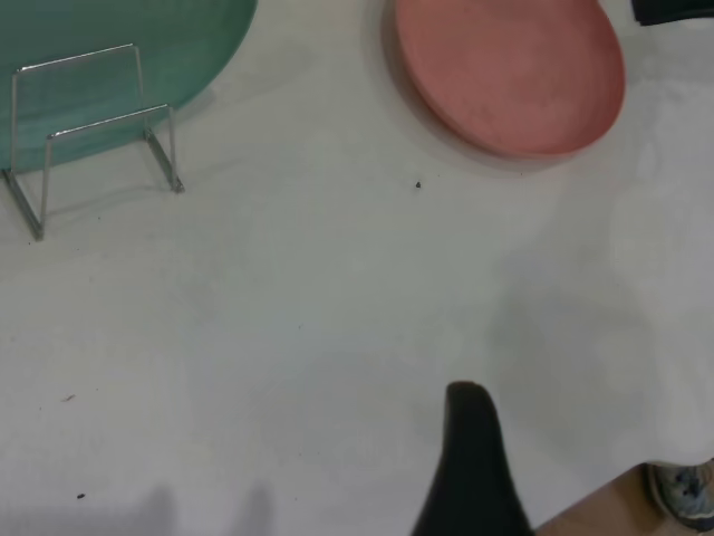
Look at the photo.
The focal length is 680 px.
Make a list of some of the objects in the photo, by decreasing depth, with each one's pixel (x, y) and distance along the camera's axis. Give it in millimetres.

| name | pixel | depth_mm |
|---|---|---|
| pink plate | [518, 78] | 556 |
| green plate | [183, 45] | 404 |

